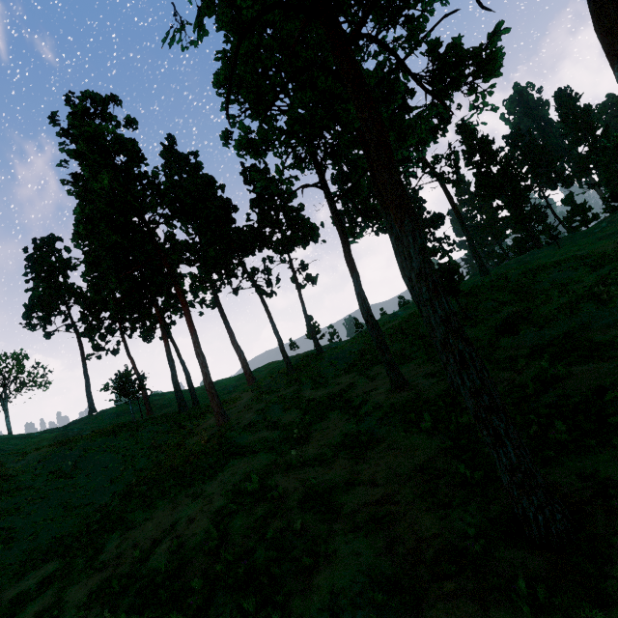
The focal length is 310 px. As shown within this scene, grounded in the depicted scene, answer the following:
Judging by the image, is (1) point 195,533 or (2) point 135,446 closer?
(1) point 195,533

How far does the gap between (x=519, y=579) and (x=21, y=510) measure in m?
26.5

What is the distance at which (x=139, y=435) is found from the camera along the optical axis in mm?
26781

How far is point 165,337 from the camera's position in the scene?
34.7 metres

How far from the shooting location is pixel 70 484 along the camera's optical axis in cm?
2161

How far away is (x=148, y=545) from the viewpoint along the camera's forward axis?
38.5 ft

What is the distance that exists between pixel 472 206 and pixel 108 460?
82.2 metres

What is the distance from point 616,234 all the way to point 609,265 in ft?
53.8

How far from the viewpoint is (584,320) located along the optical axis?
13.8 metres

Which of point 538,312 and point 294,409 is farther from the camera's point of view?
point 294,409

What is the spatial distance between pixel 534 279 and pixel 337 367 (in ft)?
61.7

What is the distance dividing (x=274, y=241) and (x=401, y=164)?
1855 centimetres

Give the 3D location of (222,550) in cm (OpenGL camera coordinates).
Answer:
(-210, -588, -752)

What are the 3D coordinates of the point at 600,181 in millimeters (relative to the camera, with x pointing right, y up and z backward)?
(58298, 25620, -61875)

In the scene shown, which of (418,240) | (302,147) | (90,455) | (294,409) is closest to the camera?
(418,240)

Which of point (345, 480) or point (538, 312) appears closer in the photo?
point (345, 480)

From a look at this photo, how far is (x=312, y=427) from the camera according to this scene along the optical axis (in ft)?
54.6

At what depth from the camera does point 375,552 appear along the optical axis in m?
6.38

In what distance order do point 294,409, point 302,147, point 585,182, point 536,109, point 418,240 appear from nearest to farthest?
1. point 418,240
2. point 302,147
3. point 294,409
4. point 585,182
5. point 536,109

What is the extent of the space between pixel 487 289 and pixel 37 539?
3837cm

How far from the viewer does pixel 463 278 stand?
23.0 m

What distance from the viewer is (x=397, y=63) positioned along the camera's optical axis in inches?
308

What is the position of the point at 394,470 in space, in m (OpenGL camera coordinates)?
(2.65, -5.01, -9.57)
